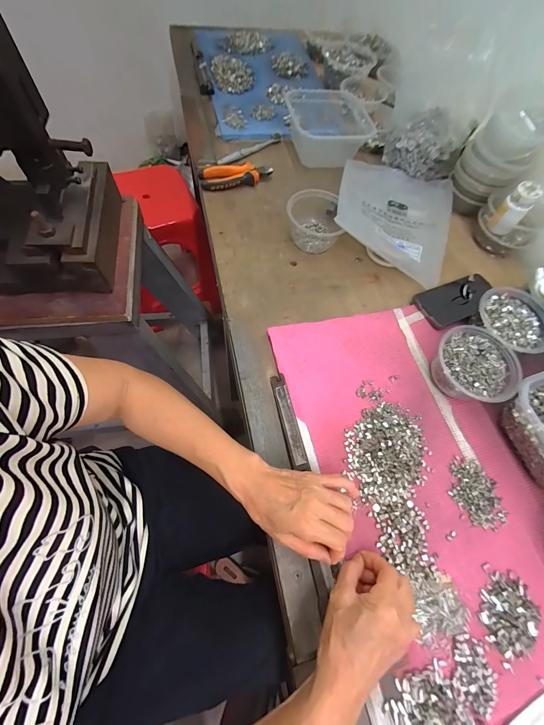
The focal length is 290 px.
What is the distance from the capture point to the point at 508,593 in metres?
0.338

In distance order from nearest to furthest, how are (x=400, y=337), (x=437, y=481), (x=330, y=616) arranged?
(x=330, y=616) → (x=437, y=481) → (x=400, y=337)

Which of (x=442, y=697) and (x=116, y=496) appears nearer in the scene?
(x=442, y=697)

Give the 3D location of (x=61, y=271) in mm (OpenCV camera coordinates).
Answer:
(-330, -144, 461)

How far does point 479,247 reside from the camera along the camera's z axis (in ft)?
2.012

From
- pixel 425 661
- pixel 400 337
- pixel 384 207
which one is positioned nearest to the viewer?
pixel 425 661

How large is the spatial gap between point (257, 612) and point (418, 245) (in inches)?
25.20

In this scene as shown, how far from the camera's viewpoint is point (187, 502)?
20.20 inches

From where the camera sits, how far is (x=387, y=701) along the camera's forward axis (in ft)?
0.968

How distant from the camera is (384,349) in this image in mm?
470

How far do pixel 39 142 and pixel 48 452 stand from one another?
0.409 meters

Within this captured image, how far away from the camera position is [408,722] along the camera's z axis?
0.288m

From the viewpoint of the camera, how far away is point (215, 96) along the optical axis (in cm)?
71.8

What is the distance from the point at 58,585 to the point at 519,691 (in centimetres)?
47.0

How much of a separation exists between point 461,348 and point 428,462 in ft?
0.555

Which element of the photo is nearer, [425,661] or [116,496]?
[425,661]

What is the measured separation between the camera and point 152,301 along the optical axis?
42.52 inches

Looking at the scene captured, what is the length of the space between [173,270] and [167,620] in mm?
744

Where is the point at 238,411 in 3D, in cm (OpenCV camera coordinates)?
(-13.3, 19.7, 117.7)

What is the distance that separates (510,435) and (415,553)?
217mm

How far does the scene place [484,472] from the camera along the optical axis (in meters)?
0.400

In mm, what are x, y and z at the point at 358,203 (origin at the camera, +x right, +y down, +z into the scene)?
(160, -294, 542)

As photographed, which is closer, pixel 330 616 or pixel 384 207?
pixel 330 616
